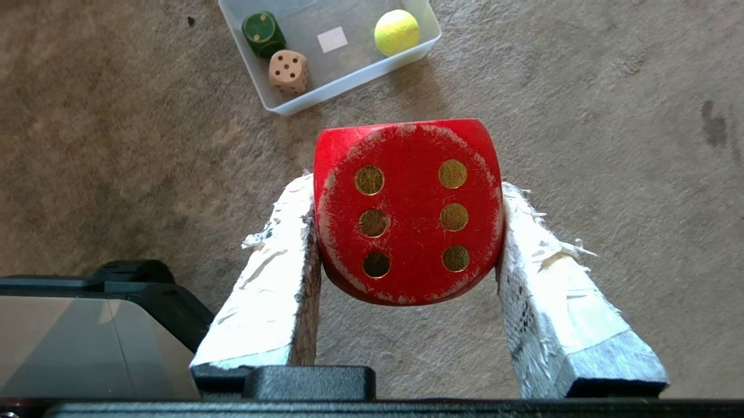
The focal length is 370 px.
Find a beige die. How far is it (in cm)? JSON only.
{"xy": [288, 65], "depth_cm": 53.9}
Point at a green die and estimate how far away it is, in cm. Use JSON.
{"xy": [262, 32], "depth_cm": 53.6}
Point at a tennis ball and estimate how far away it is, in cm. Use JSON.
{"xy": [396, 29], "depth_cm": 53.5}
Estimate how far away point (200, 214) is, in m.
0.586
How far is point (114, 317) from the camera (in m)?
0.335
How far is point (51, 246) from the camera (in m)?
0.585
